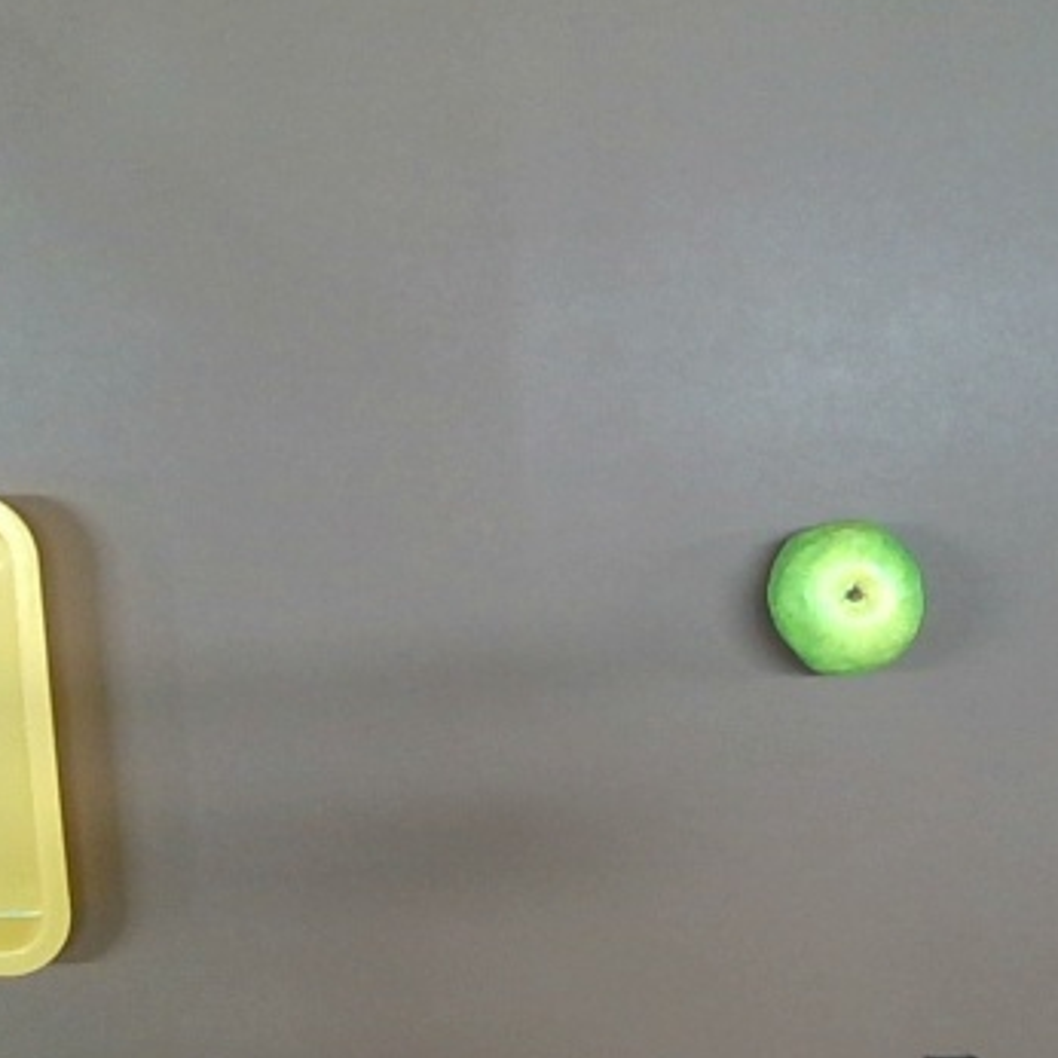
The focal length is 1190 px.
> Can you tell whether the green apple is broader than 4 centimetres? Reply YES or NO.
YES
